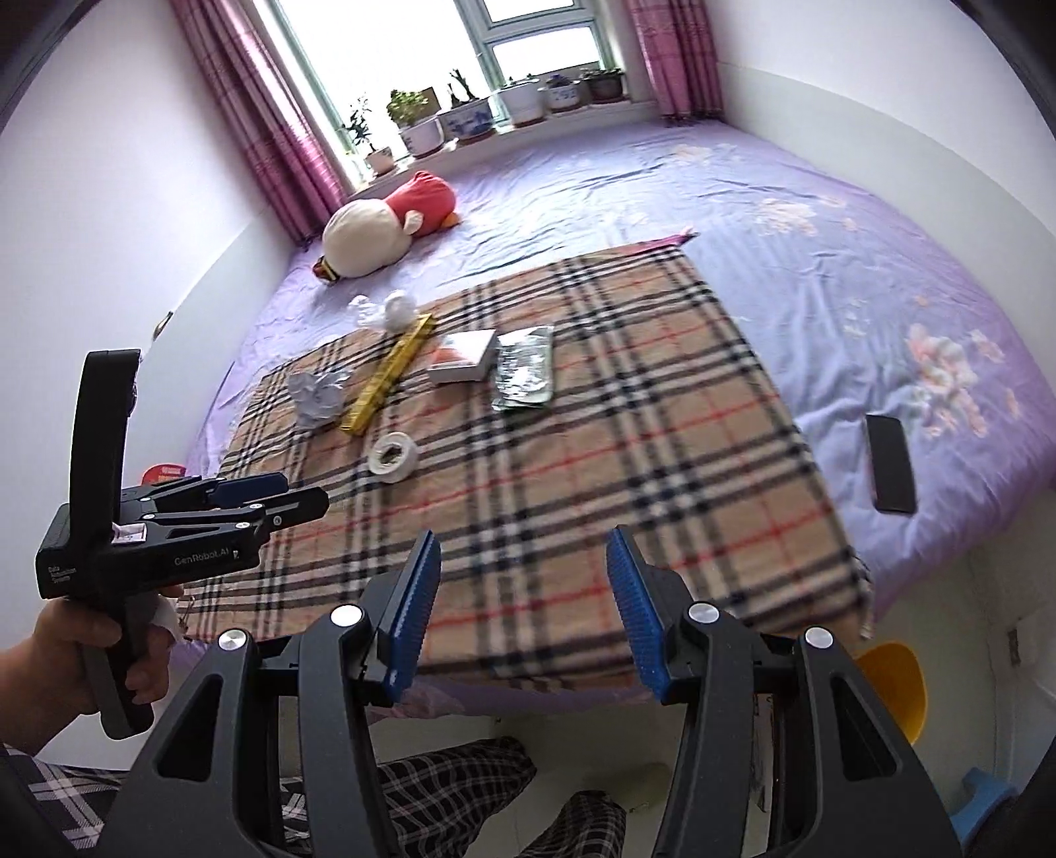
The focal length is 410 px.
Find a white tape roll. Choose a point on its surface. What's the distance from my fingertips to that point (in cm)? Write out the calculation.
Where the fingertips would meet: pixel (530, 546), depth ~ 12.9 cm
White tape roll: pixel (394, 457), depth ~ 30.9 cm
Ahead = object depth - fingertip depth = 30.9 - 12.9 = 18.0 cm
Right of the fingertips ~ -10.6 cm
Down from the fingertips ~ -1.9 cm
Straight-line distance = sqrt(ahead**2 + right**2 + down**2) = sqrt(18.0**2 + (-10.6)**2 + (-1.9)**2) = 21.0 cm
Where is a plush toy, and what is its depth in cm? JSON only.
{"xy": [368, 233], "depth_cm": 110.6}
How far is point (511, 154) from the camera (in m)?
1.51
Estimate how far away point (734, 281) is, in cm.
69.6
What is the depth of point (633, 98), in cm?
134.4
